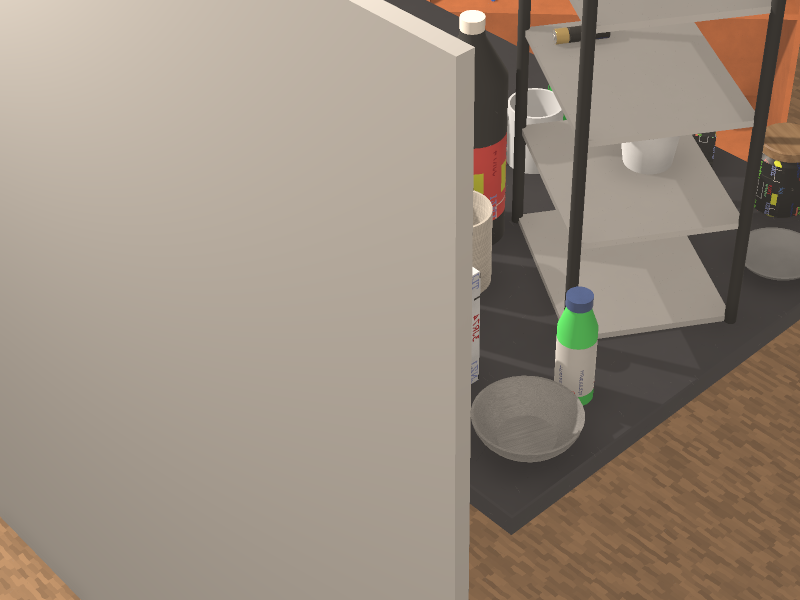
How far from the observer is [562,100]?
1.686m

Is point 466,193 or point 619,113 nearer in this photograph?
point 466,193

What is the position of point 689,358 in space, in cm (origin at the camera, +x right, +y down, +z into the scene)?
(33.7, 6.8, 177.8)

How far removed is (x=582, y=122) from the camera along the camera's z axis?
5.242ft

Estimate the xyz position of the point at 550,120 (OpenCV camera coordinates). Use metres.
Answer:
(0.199, -0.238, 2.021)

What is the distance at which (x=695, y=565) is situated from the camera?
104.43 inches

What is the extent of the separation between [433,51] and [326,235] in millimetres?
299

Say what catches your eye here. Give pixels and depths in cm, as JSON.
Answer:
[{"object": "bowl", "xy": [774, 253], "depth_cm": 192.0}]

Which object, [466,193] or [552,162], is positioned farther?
[552,162]

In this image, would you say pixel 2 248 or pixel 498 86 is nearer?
pixel 498 86

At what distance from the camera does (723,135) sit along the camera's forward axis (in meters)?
3.091

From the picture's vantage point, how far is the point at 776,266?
1.900 metres

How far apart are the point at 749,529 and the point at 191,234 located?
4.736ft

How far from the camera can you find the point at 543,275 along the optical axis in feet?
6.199

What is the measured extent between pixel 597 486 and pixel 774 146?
3.378ft

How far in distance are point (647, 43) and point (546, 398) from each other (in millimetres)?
433

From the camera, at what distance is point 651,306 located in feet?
6.034

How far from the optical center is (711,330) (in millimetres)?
1815
